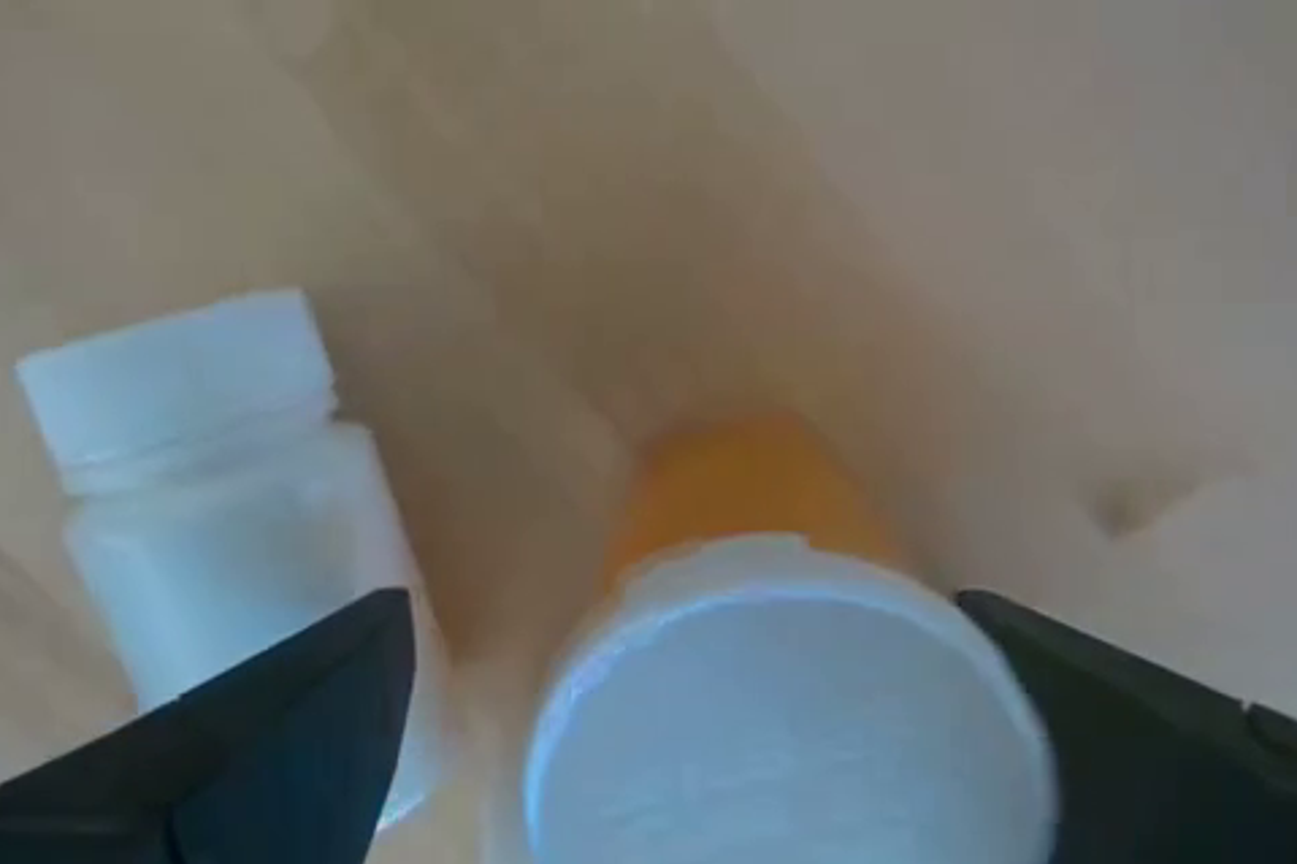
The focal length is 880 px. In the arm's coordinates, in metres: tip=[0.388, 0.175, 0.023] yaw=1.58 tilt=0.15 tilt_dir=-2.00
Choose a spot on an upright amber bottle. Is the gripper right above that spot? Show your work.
Upright amber bottle: pixel (767, 705)
Going straight down, the gripper lands at: (700, 636)
Gap right in the picture ≈ 0.006 m
Gap up in the picture ≈ 0.012 m, ignoring height (the point only appears below the landing spot because of the viewpoint)
Picture right, in the arm's axes = (cos(yaw), sin(yaw)) = (cos(1.58), sin(1.58)) = (-0.009, 1.000)
Picture up, in the arm's axes = (-sin(yaw), cos(yaw)) = (-1.000, -0.009)
Move = gap right × picture right + gap up × picture up = 0.006 × (-0.009, 1.000) + 0.012 × (-1.000, -0.009) = (-0.012, 0.006) m
New position = tip + move = (0.388, 0.175) + (-0.012, 0.006) = (0.376, 0.181) m
Length of the move = √((-0.012)² + 0.006²) = 0.013 m
Lined up (within 0.02 m)? 0.013 < 0.02, so yes
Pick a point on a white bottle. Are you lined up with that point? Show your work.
White bottle: pixel (226, 529)
Going straight down, the gripper lands at: (700, 636)
Gap right in the picture ≈ -0.057 m
Gap up in the picture ≈ 0.015 m
Picture right, in the arm's axes = (cos(yaw), sin(yaw)) = (cos(1.58), sin(1.58)) = (-0.009, 1.000)
Picture up, in the arm's axes = (-sin(yaw), cos(yaw)) = (-1.000, -0.009)
Move = gap right × picture right + gap up × picture up = -0.057 × (-0.009, 1.000) + 0.015 × (-1.000, -0.009) = (-0.014, -0.057) m
New position = tip + move = (0.388, 0.175) + (-0.014, -0.057) = (0.374, 0.118) m
Length of the move = √((-0.014)² + (-0.057)²) = 0.059 m
Lined up (within 0.02 m)? 0.059 ≥ 0.02, so no
